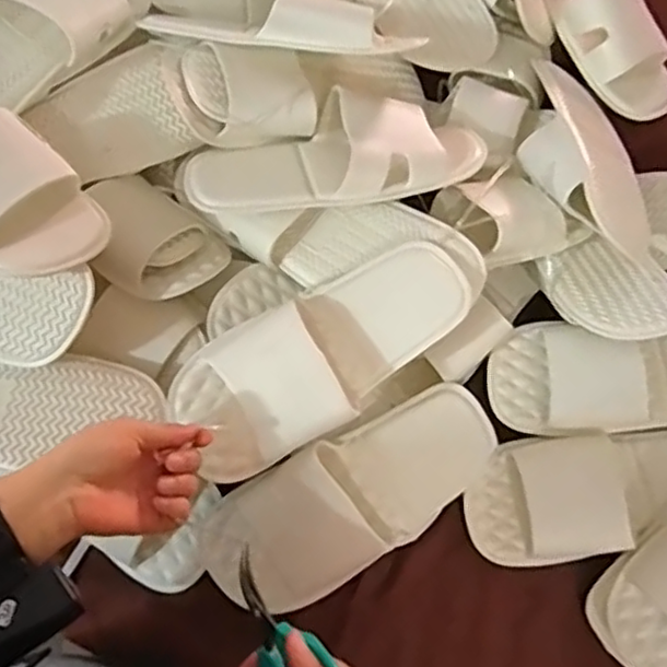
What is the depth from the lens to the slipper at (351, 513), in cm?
58.7
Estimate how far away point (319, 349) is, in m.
0.541
